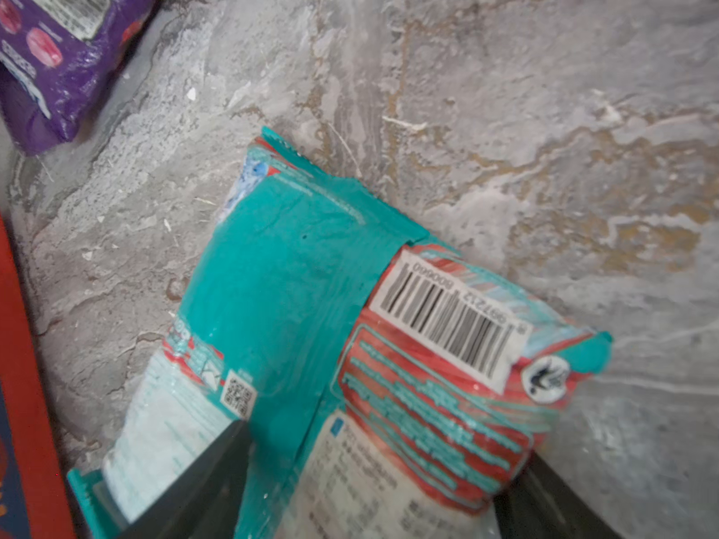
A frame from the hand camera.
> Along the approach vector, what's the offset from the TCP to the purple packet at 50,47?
10.7 centimeters
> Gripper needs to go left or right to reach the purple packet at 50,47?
Left
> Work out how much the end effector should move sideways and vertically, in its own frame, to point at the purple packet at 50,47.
14.4 centimeters left, 10.9 centimeters up
